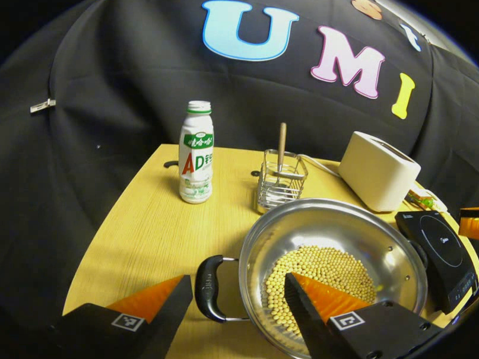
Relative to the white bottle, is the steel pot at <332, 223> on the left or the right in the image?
Right
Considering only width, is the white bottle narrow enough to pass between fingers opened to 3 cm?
No
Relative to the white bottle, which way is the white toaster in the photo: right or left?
Right
